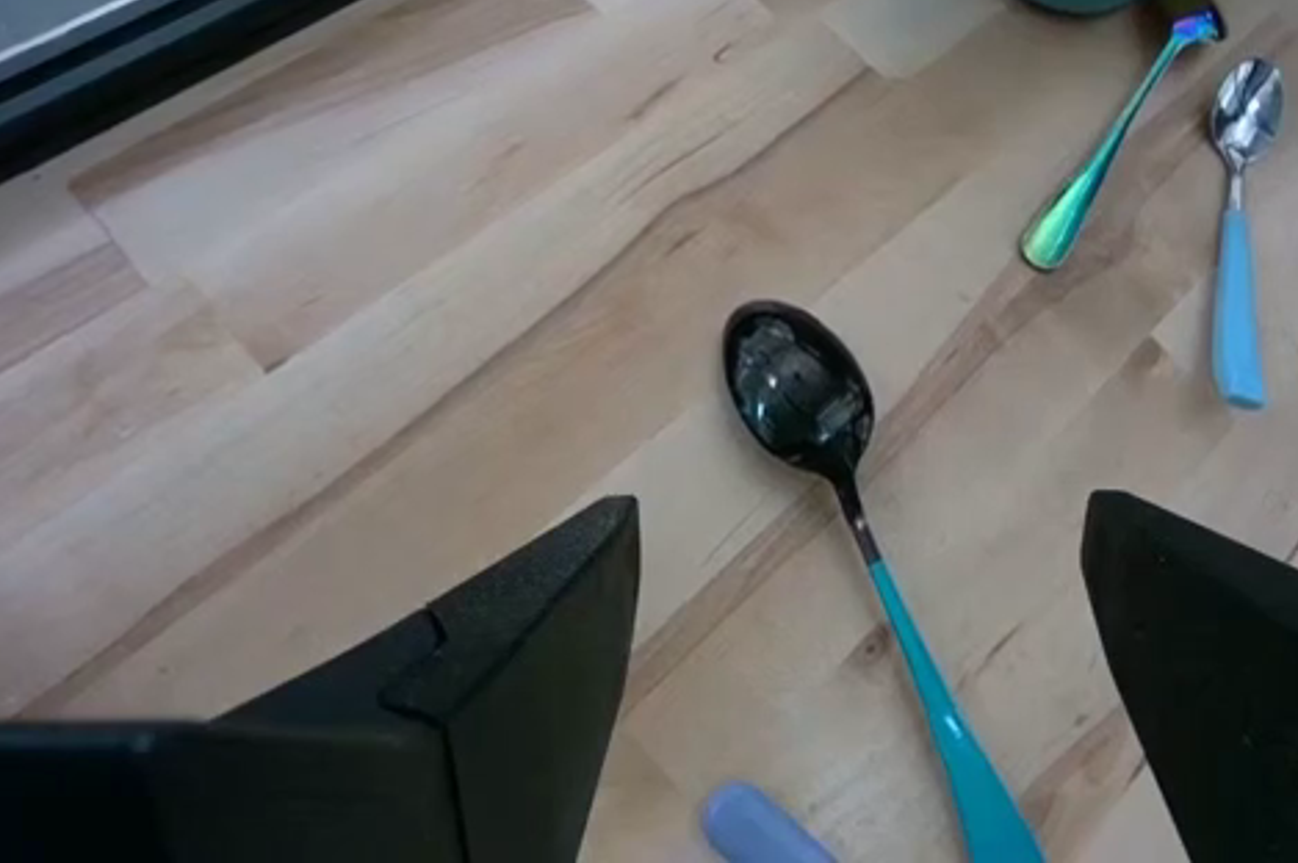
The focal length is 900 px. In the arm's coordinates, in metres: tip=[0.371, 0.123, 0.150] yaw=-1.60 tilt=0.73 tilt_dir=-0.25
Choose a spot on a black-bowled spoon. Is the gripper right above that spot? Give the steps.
Black-bowled spoon: at (801, 385)
Where the gripper would land: (710, 635)
Offset right in the image ≈ 0.024 m
Offset up in the image ≈ 0.074 m
Image right, in the arm's axes = (cos(yaw), sin(yaw)) = (cos(-1.60), sin(-1.60)) = (-0.029, -1.000)
Image up, in the arm's axes = (-sin(yaw), cos(yaw)) = (1.000, -0.029)
Move = offset right × image right + offset up × image up = 0.024 × (-0.029, -1.000) + 0.074 × (1.000, -0.029) = (0.073, -0.026) m
Goal = tip + move = (0.371, 0.123) + (0.073, -0.026) = (0.444, 0.097) m
Distance to move = √(0.073² + (-0.026)²) = 0.077 m
Lined up (within 0.02 m)? 0.077 ≥ 0.02, so no
